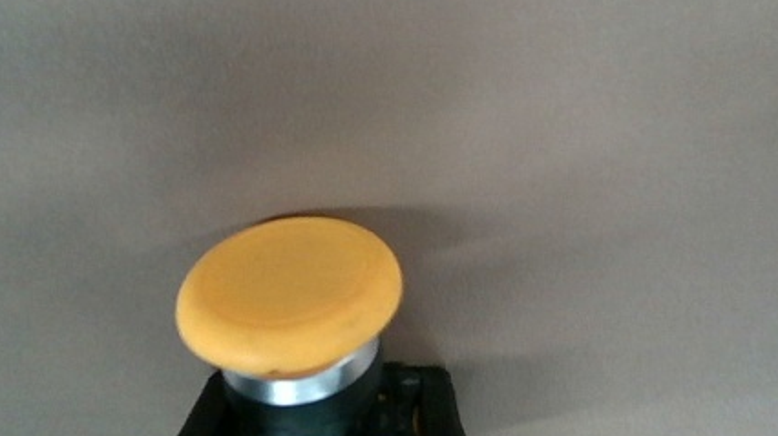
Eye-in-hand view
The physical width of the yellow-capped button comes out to 0.037 metres.
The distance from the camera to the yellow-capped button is 0.118 metres.
